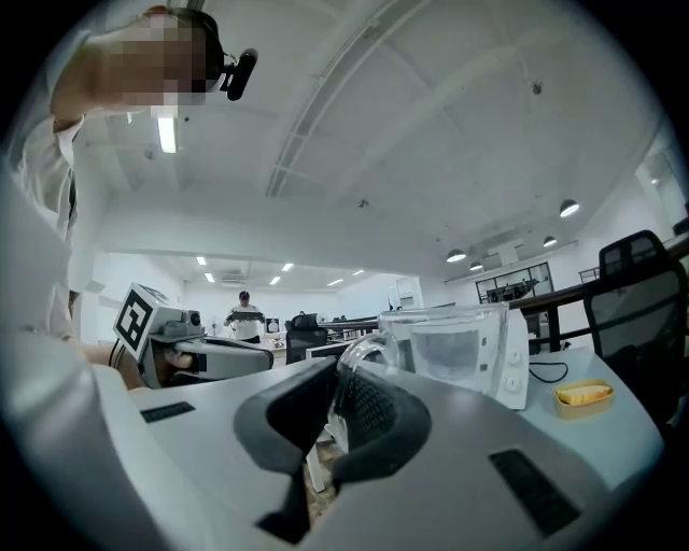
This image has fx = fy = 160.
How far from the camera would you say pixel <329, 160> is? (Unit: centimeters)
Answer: about 239.3cm
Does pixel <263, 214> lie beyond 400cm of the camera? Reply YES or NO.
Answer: NO
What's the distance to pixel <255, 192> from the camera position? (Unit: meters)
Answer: about 2.576m
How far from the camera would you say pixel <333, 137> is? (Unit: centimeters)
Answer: about 200.7cm
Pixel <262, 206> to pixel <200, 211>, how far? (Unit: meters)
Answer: about 1.066m
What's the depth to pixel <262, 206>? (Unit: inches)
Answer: about 103.8in
